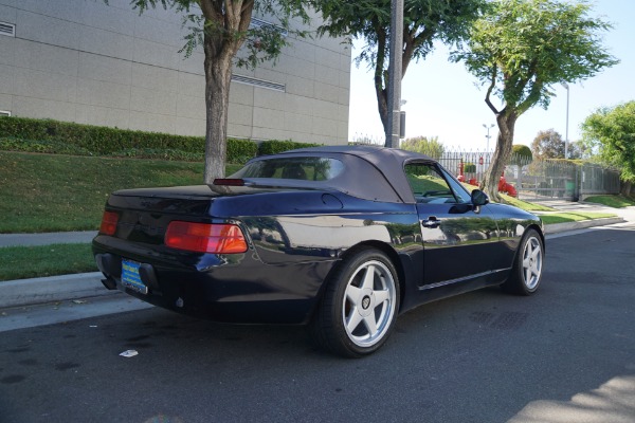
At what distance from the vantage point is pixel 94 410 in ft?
8.87

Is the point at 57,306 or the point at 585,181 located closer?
the point at 57,306

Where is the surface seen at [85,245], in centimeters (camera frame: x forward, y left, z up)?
(685, 306, -45)

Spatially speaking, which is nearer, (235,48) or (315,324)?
(315,324)

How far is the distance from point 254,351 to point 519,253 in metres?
3.13

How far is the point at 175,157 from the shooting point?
51.9 ft

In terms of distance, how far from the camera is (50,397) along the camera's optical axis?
2.85m

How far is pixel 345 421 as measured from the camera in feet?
8.77

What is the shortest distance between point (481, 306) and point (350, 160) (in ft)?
7.38

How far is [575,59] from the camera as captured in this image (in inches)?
656

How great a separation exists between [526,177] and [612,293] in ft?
71.0

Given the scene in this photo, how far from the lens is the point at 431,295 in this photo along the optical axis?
13.8 ft

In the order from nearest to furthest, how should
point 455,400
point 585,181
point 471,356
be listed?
point 455,400, point 471,356, point 585,181

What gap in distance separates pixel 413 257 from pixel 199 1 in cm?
761

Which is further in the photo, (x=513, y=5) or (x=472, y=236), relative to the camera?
(x=513, y=5)

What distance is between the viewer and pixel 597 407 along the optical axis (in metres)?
2.93

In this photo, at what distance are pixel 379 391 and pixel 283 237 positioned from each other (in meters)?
1.08

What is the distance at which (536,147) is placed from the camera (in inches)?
2822

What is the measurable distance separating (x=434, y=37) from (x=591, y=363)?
1194cm

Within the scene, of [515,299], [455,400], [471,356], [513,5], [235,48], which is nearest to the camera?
[455,400]

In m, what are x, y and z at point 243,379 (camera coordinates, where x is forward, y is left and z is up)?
(3.19, 0.45, -1.03)

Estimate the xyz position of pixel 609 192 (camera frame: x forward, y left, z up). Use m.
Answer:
(34.12, -19.14, 1.22)

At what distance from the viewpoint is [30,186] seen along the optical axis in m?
10.5
